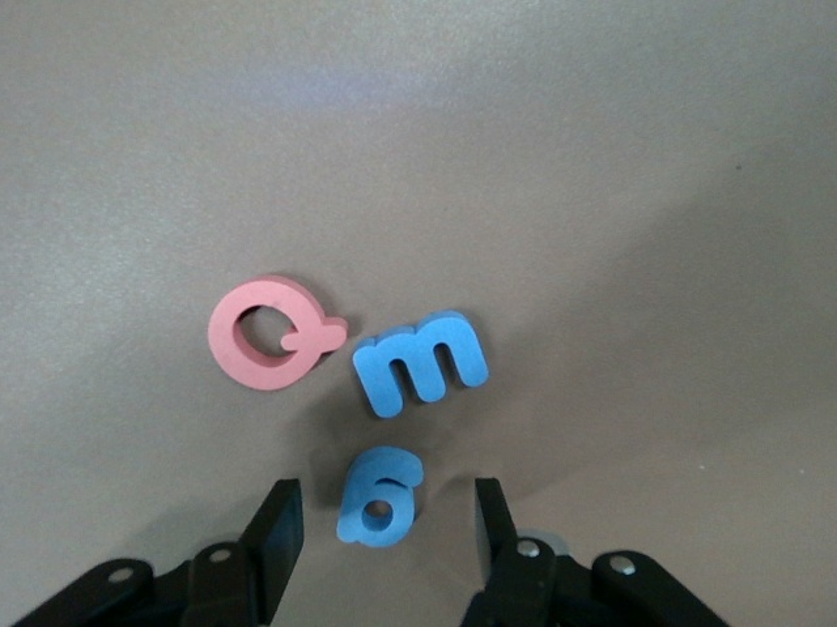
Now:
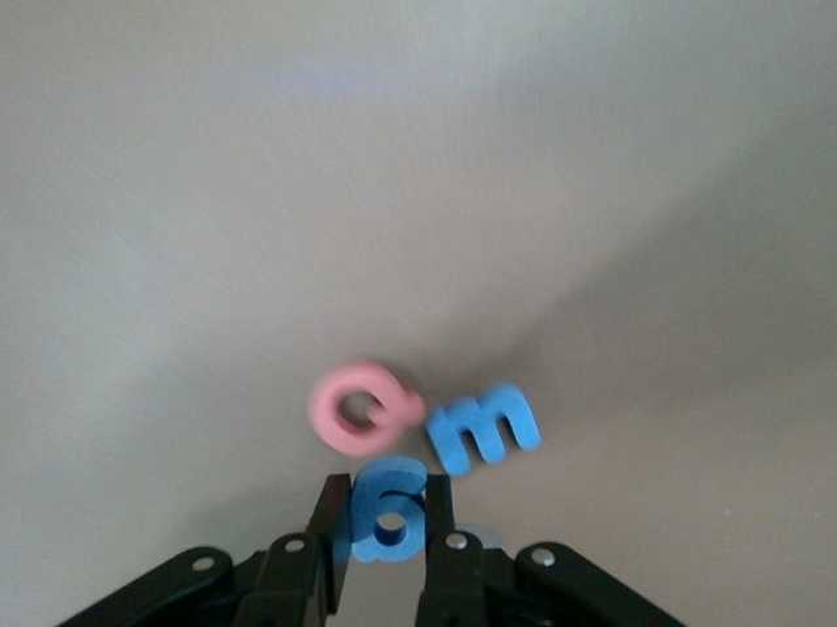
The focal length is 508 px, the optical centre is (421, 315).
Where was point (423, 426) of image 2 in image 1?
[347, 356]
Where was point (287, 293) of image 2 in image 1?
[176, 185]
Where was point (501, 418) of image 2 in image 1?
[439, 345]
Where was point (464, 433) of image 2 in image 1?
[396, 363]
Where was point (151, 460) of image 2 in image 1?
[10, 395]
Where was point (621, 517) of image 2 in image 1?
[580, 469]
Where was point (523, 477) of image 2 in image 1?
[467, 420]
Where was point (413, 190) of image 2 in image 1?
[334, 55]
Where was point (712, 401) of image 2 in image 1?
[686, 333]
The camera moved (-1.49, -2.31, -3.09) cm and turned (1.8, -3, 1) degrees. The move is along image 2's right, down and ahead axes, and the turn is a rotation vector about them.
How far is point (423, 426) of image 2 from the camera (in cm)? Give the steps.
Match in image 1: (347, 356)
Lens distortion: small
Corrected for the turn = (347, 356) rotated by (-1.8, 3, -1) degrees = (375, 373)
Shift in y = 373 - 426 = -53 px
Pixels from centre = 373 - 315 = 58 px
Depth = (focal length * move down - pixels from centre * move ahead) / shift = (508 * (-2.31) - 58 * (-3.09)) / (-53) = (-1173.48 - (-179.22)) / (-53) = -994.26 / (-53) = 18.8 cm
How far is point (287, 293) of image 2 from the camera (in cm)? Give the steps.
Match in image 1: (176, 185)
Lens distortion: small
Corrected for the turn = (176, 185) rotated by (-1.8, 3, -1) degrees = (208, 209)
Shift in y = 209 - 293 = -84 px
Pixels from centre = 209 - 315 = -106 px
Depth = (focal length * move down - pixels from centre * move ahead) / shift = (508 * (-2.31) - (-106) * (-3.09)) / (-84) = (-1173.48 - 327.54) / (-84) = -1501.02 / (-84) = 17.9 cm
